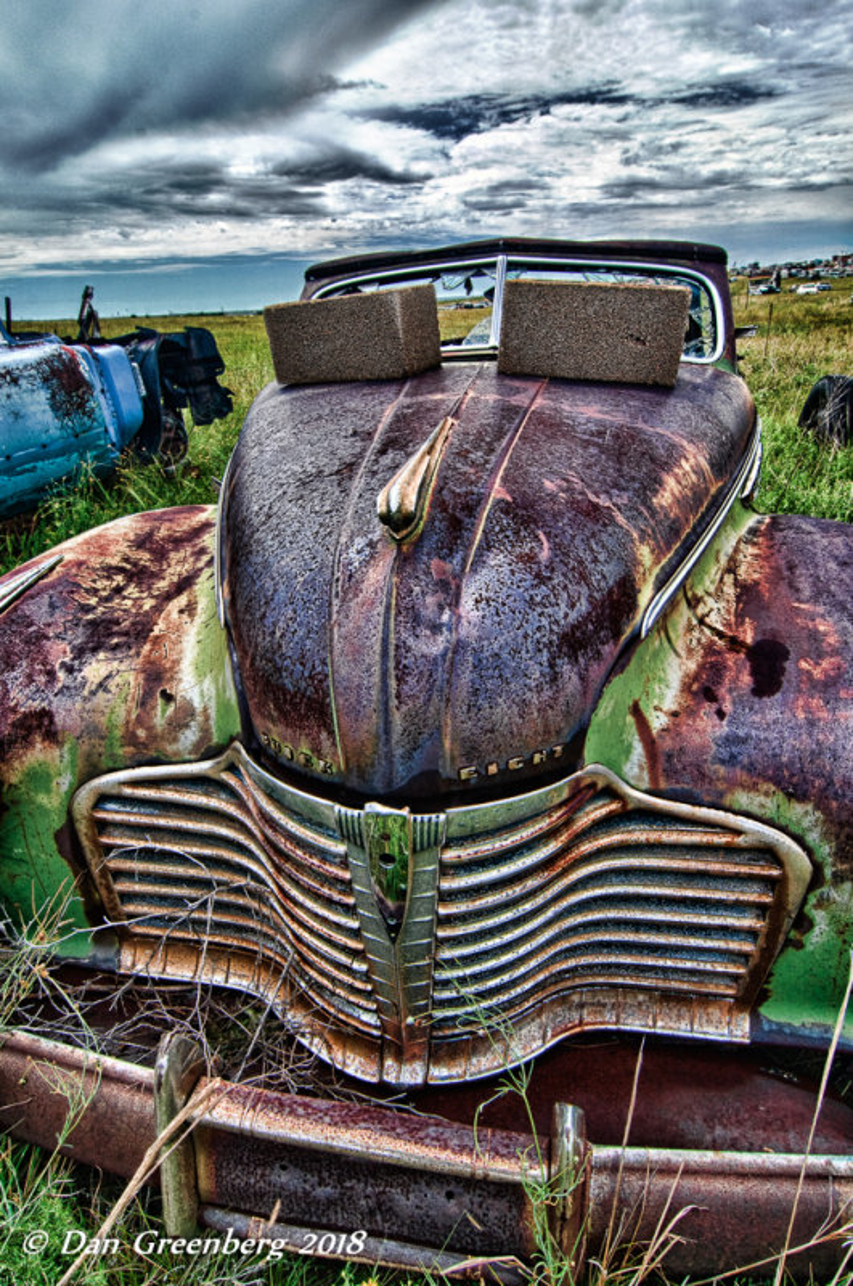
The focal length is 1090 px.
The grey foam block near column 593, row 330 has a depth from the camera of 2.63 m.
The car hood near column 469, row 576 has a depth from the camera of 1.90 m.
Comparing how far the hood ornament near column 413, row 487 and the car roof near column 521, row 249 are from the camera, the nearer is the hood ornament.
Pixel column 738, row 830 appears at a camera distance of 2.00 m.
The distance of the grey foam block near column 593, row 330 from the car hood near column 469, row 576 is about 1.02 m.
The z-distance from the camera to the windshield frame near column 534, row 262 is 3.19 m.
